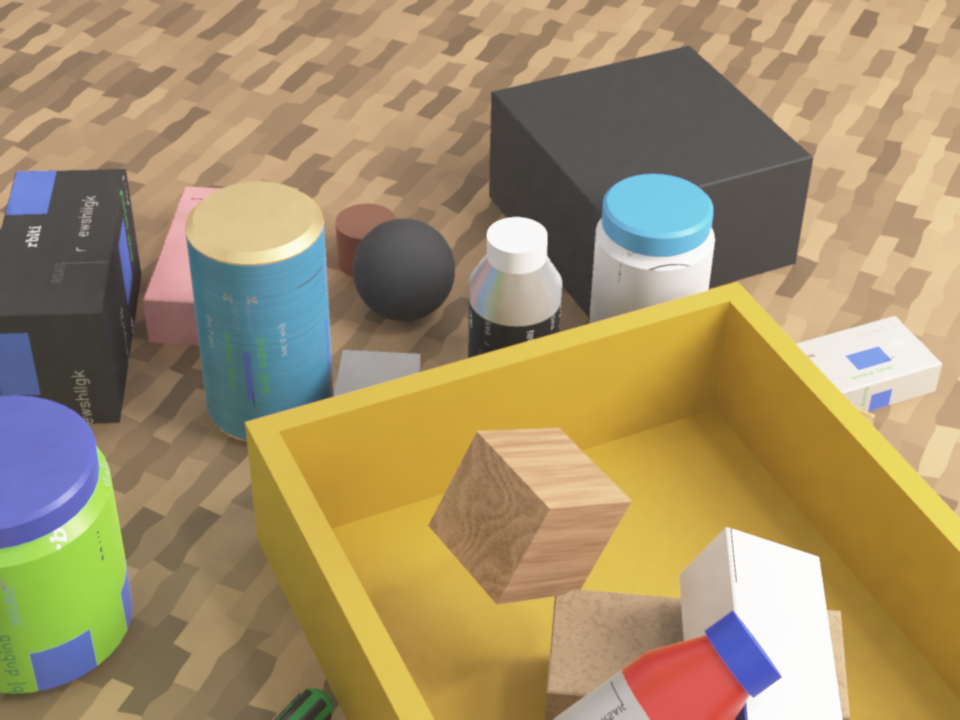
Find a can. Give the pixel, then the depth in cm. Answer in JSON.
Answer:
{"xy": [259, 302], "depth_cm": 79.2}

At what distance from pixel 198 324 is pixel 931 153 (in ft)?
1.666

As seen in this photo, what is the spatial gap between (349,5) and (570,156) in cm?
35.0

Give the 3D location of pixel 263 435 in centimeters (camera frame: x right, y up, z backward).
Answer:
(-9.7, -3.4, -75.1)

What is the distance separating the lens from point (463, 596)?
2.544ft

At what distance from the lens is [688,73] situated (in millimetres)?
998

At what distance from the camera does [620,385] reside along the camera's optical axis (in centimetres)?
83.4

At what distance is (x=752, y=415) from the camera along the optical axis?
0.841 metres

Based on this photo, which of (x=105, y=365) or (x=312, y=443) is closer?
(x=312, y=443)

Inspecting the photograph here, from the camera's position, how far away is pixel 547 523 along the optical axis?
0.671 metres

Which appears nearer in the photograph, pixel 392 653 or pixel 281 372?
pixel 392 653

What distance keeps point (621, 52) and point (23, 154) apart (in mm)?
410

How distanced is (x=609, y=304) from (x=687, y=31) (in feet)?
1.273

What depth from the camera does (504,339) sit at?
33.37 inches

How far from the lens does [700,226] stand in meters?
0.839

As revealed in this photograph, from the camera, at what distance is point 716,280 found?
95.8 centimetres

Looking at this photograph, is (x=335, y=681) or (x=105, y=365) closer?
(x=335, y=681)

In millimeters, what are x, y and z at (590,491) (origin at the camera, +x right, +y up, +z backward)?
(46, -54, -692)
